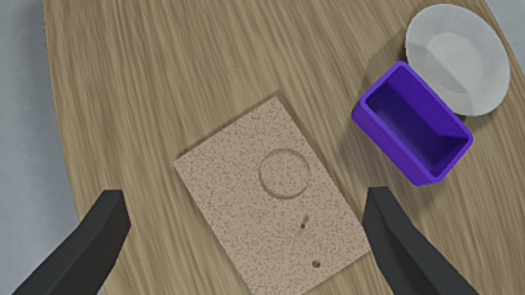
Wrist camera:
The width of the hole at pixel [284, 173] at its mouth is 54 mm.
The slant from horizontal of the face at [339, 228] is 0 degrees.
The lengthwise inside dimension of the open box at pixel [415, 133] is 104 mm.
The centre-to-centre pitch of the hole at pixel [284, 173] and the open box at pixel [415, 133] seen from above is 143 mm.
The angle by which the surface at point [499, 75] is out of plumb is 59 degrees.
